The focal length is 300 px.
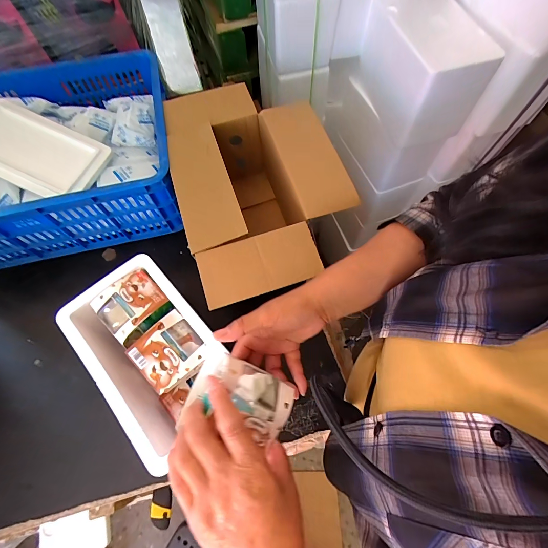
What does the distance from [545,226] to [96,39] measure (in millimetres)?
1243

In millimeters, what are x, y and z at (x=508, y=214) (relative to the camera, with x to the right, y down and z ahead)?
(162, -41, 205)

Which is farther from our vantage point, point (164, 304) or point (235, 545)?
point (164, 304)

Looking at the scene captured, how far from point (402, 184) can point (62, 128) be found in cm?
85.4

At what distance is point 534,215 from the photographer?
0.629 ft

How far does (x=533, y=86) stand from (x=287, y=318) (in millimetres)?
741

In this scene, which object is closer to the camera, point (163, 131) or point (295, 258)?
point (295, 258)

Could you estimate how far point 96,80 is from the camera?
74.0 centimetres

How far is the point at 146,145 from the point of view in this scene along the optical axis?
2.242 ft

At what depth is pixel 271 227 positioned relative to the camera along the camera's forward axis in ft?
2.40

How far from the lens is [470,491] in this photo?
0.603ft

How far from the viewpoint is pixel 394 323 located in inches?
11.25

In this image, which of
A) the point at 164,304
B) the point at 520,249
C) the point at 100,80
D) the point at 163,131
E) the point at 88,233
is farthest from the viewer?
the point at 100,80

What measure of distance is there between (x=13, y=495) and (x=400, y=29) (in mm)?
1231

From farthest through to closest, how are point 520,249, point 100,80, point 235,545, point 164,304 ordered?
1. point 100,80
2. point 164,304
3. point 235,545
4. point 520,249

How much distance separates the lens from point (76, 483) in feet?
1.69

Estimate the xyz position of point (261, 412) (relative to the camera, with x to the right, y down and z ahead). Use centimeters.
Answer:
(-1.2, 14.0, 30.1)

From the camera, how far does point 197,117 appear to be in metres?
0.61

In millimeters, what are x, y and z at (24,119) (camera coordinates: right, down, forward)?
(-530, -329, 630)

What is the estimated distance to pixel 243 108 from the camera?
0.65m

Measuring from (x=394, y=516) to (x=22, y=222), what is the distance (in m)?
0.74

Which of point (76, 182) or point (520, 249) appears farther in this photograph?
point (76, 182)

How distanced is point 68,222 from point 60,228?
0.03 metres
